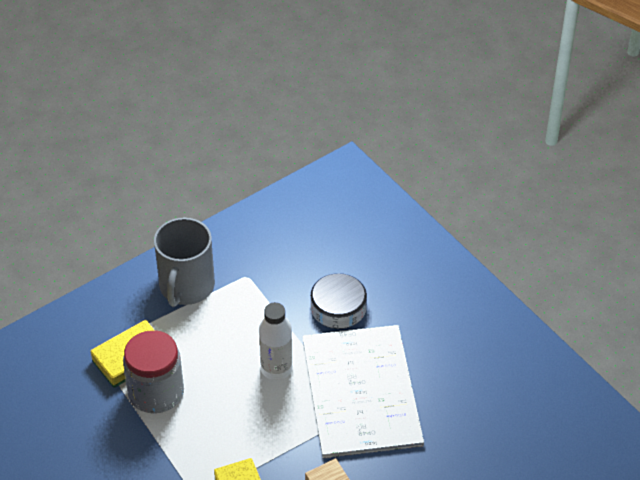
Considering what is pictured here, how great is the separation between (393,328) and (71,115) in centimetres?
156.8

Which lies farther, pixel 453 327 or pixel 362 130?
pixel 362 130

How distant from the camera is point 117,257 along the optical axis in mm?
3386

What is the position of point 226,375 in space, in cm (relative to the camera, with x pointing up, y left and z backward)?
(-19.8, 13.6, -228.6)

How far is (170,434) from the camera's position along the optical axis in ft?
7.28

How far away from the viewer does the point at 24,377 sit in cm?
228.5

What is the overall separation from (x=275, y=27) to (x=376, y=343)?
1715mm

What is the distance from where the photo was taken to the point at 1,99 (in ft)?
12.16

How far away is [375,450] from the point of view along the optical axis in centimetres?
220.1

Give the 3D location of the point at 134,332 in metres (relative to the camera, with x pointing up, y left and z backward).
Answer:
(-0.136, 0.273, -2.304)

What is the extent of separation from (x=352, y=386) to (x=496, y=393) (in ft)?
0.69

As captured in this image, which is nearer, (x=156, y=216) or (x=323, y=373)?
(x=323, y=373)

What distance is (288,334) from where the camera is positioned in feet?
7.27

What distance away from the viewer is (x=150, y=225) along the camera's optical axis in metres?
3.45

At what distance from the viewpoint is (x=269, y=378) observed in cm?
228.1

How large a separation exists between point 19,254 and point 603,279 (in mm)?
1258

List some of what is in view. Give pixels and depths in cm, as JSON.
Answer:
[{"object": "mug", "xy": [184, 273], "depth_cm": 231.7}, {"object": "book", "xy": [362, 392], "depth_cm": 225.5}]

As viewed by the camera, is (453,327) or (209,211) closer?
(453,327)
